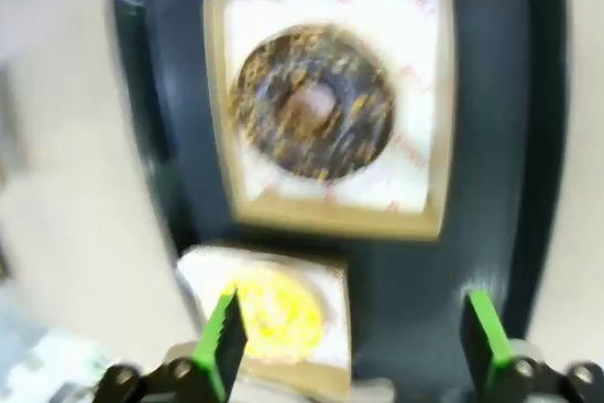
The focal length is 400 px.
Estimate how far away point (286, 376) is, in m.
0.345
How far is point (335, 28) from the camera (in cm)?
20.1
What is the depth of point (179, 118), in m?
0.282
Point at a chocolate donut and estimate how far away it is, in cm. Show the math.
Pixel: (313, 117)
Edges: (249, 56), (383, 150)
Span in the image = √((383 - 249)² + (150 - 56)²) = 164 px
True span ≈ 9.2 cm
Depth = focal length · true span / span in the image = 400 · 9.2 / 164 = 22.4 cm
